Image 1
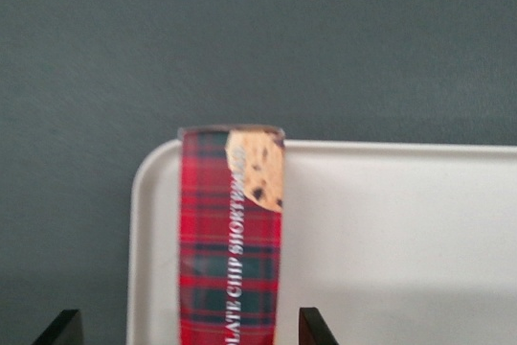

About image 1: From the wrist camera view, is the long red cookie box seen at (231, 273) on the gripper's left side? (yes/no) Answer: No.
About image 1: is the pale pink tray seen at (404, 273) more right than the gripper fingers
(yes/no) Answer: Yes.
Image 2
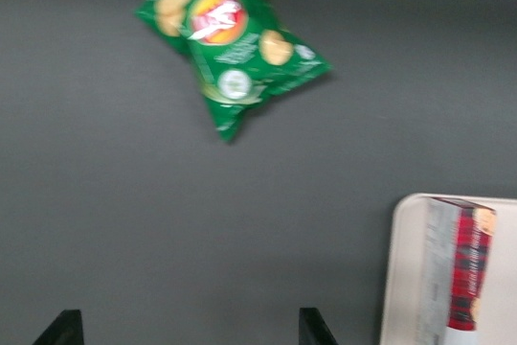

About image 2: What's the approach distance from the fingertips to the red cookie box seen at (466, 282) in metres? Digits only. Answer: 0.24
